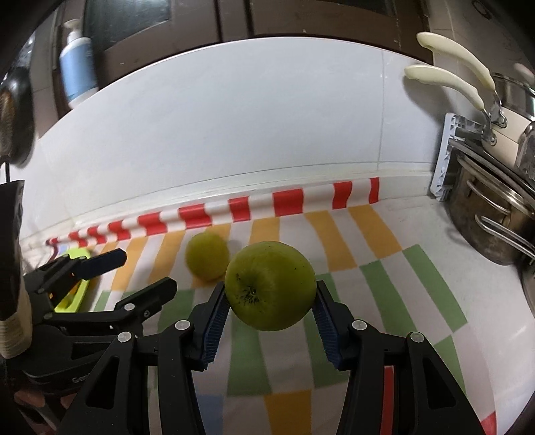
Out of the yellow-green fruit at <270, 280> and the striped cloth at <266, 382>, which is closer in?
The yellow-green fruit
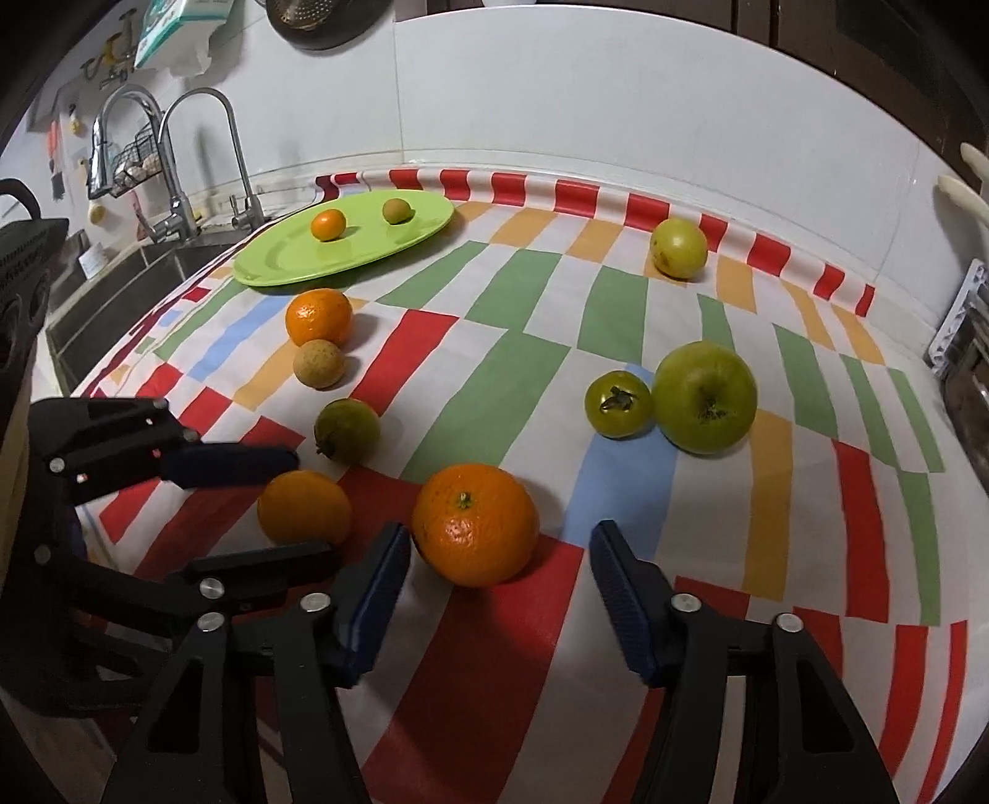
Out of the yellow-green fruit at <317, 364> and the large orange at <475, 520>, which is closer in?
The large orange
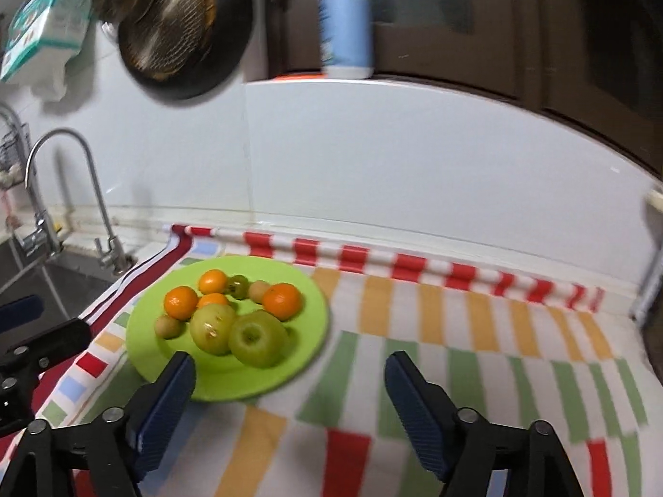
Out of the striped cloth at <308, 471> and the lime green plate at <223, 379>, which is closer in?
The striped cloth
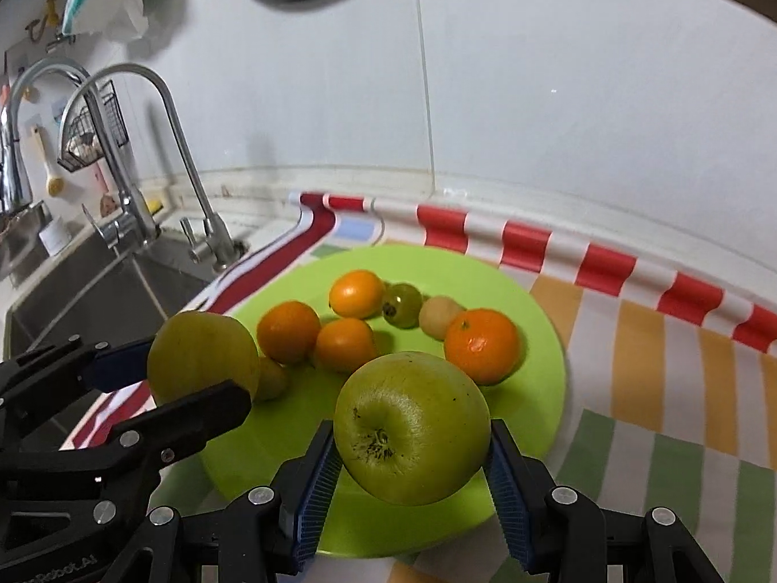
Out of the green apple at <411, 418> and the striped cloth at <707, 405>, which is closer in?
The green apple
